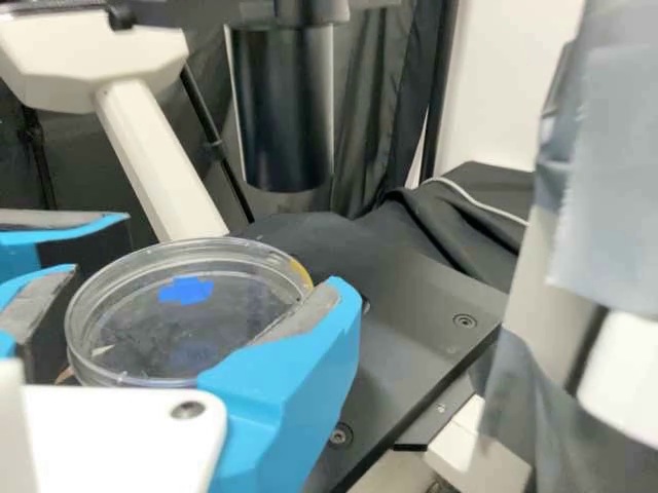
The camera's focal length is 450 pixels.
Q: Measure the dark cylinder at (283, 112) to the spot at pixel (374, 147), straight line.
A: Around 948mm.
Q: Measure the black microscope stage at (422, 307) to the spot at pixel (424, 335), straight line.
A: Around 23mm.
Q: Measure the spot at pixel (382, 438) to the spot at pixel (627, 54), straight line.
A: Around 160mm.
